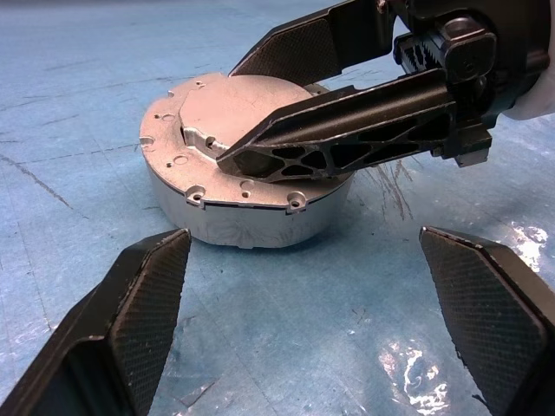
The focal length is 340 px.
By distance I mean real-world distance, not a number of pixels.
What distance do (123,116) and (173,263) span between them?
0.161 m

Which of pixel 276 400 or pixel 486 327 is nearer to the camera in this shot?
pixel 486 327

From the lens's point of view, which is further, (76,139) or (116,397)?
(76,139)

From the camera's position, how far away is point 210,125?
13.0 centimetres

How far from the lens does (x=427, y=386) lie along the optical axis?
0.108 meters

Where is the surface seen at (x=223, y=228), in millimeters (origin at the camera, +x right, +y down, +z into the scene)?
(-20, 7, 128)

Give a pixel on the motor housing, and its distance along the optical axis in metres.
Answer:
(246, 186), 0.122 metres

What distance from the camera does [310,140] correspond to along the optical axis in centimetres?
10.0

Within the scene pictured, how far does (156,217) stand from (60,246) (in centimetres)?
3.9

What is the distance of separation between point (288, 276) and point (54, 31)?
0.346 meters

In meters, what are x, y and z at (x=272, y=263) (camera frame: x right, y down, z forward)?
(-0.002, 0.022, 0.139)

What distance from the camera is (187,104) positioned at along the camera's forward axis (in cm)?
14.0

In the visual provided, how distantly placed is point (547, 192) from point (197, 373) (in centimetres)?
20.8

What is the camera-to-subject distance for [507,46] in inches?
4.09

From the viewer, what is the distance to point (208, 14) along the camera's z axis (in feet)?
1.333

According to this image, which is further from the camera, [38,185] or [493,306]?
[38,185]

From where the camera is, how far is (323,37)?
145 millimetres

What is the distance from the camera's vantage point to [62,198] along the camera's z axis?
156mm
